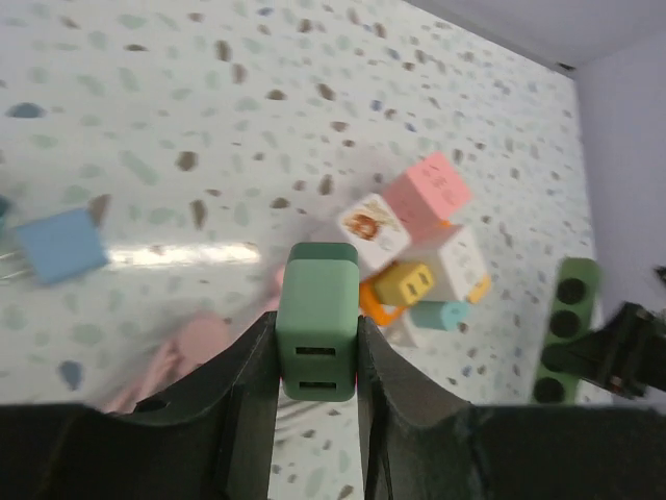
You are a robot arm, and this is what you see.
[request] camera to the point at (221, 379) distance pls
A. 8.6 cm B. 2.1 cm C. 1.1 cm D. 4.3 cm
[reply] A.
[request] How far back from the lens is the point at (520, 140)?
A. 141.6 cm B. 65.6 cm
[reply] B.
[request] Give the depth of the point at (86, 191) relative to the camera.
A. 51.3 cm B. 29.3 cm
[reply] B.
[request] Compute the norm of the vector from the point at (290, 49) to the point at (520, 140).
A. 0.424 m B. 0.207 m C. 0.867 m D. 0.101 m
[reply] A.
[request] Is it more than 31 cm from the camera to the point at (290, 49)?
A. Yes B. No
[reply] A.
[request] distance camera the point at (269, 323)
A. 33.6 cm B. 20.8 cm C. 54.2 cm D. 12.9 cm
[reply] D.
